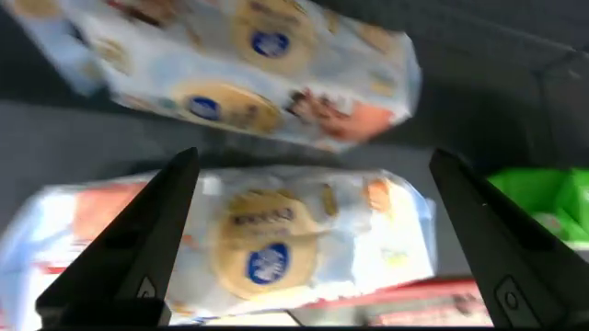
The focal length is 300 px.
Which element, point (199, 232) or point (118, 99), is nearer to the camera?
point (199, 232)

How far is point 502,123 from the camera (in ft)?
1.309

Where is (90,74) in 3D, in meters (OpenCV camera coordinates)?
(-0.151, -0.070, 0.221)

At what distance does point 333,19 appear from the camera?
19.9cm

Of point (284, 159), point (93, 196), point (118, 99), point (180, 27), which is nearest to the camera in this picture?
point (93, 196)

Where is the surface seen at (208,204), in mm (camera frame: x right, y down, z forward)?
(-42, 17, 146)

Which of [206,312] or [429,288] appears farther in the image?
[429,288]

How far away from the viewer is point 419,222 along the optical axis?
18.9 cm

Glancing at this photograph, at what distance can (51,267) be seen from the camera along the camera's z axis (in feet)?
0.391

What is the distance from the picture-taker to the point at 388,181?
0.183 metres

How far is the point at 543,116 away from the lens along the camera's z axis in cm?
44.2

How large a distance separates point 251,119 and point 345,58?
0.270ft

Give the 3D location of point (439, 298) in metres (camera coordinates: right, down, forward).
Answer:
(0.149, 0.132, 0.306)

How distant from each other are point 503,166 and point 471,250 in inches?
13.95

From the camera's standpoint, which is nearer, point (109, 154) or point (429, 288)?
point (109, 154)

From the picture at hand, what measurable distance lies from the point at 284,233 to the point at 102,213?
0.082m

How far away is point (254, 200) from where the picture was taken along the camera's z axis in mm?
153

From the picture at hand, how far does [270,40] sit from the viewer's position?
0.602 feet

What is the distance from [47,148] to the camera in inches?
8.53

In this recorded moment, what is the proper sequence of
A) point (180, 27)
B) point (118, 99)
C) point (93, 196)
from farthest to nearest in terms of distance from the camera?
point (118, 99)
point (180, 27)
point (93, 196)

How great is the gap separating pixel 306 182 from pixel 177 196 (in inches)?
3.20

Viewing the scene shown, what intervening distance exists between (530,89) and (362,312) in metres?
0.418

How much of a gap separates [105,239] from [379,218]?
0.436ft
